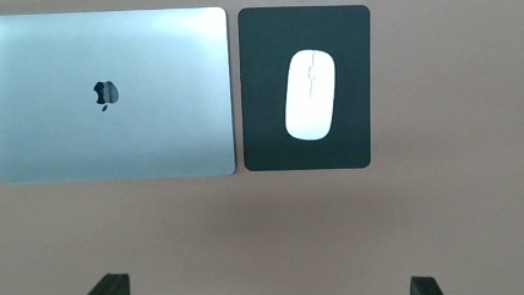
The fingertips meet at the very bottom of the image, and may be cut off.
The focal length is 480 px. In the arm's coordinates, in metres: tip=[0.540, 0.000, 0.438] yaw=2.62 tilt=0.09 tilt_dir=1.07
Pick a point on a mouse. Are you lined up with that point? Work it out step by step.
Mouse: pixel (310, 94)
Spot straight below the gripper: (292, 96)
Gap right in the picture ≈ 0.022 m
Gap up in the picture ≈ 0.002 m
Picture right, in the arm's axes = (cos(yaw), sin(yaw)) = (cos(2.62), sin(2.62)) = (-0.867, 0.498)
Picture up, in the arm's axes = (-sin(yaw), cos(yaw)) = (-0.498, -0.867)
Move = gap right × picture right + gap up × picture up = 0.022 × (-0.867, 0.498) + 0.002 × (-0.498, -0.867) = (-0.020, 0.009) m
Goal = tip + move = (0.540, 0.000) + (-0.020, 0.009) = (0.520, 0.009) m
Length of the move = √((-0.020)² + 0.009²) = 0.022 m
Lined up (within 0.02 m)? 0.022 ≥ 0.02, so no
